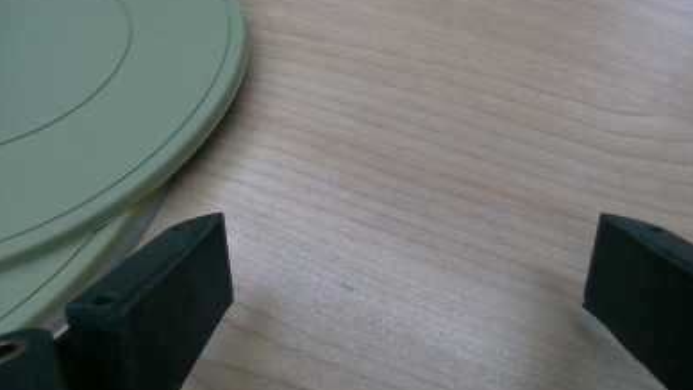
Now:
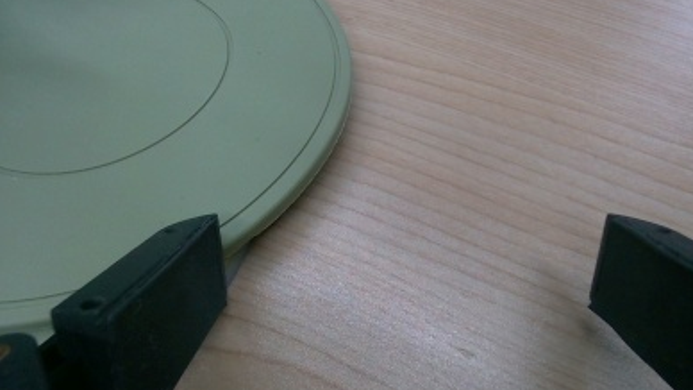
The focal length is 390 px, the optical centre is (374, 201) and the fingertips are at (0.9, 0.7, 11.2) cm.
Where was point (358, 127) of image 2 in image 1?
[263, 98]
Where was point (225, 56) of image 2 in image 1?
[127, 36]
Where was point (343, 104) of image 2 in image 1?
[232, 75]
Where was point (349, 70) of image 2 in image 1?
[242, 45]
